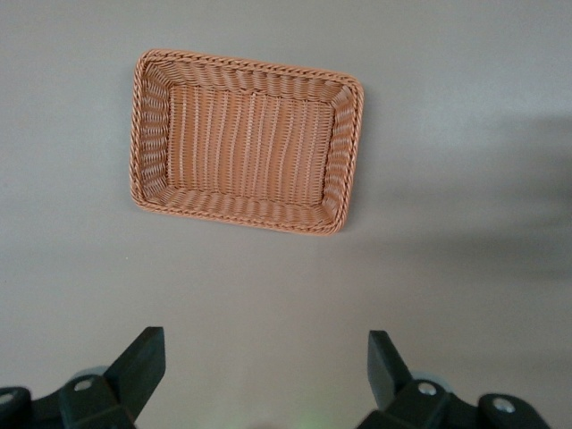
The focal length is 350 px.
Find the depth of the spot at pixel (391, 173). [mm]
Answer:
590 millimetres.
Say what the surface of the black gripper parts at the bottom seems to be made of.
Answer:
The black gripper parts seem to be made of plastic or metal, with metal-looking screws.
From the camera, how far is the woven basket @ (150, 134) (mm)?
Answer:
552 millimetres.
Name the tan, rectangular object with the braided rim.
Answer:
A woven basket.
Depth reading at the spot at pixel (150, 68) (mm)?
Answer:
520 millimetres.
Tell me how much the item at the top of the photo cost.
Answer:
I can't tell what it cost from the photo.
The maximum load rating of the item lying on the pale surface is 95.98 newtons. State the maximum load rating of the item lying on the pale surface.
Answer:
Its maximum load rating is 95.98 newtons.
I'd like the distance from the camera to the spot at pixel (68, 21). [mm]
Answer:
561 millimetres.
